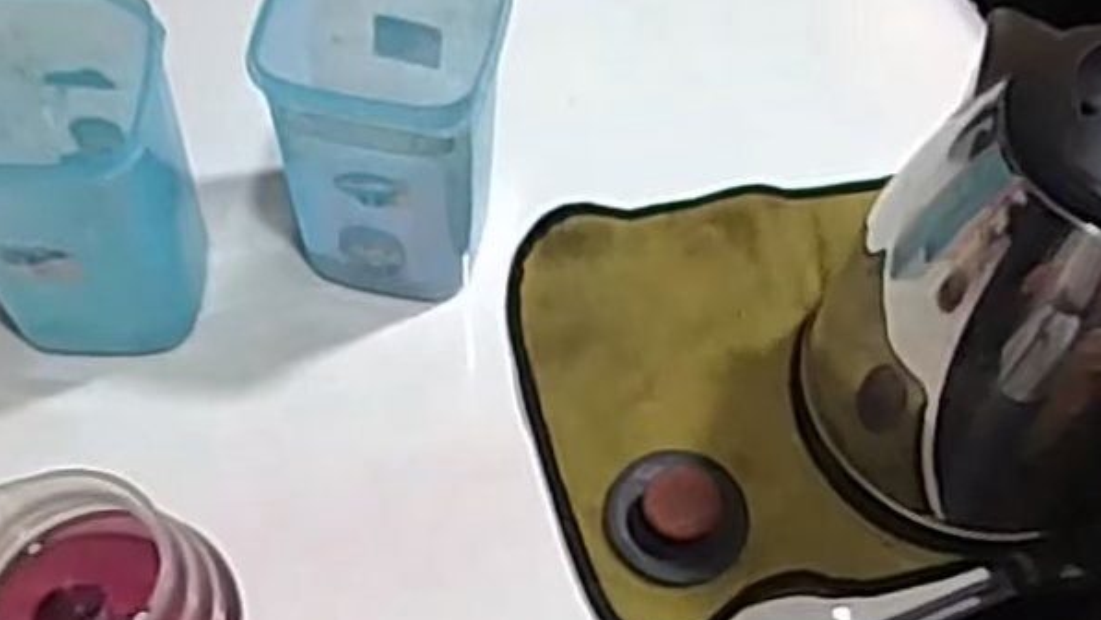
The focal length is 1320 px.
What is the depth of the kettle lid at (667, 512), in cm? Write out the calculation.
Opposite edges: (602, 521), (749, 521)
True size ≈ 6.5 cm
Size in pixels = 749 - 602 = 147 px
Distance = focal length × true size / size in pixels = 1320 × 6.5 / 147 = 58.4 cm
